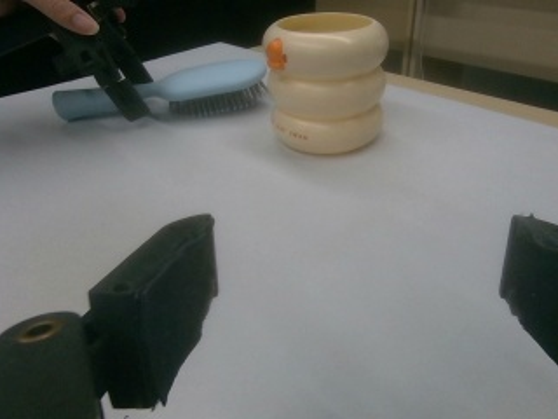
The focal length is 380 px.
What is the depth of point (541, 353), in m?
0.18
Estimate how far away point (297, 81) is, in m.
0.30
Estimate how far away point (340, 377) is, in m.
0.17
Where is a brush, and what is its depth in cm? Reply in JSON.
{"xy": [218, 88], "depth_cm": 39.9}
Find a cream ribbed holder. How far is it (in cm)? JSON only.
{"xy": [325, 48], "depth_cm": 27.7}
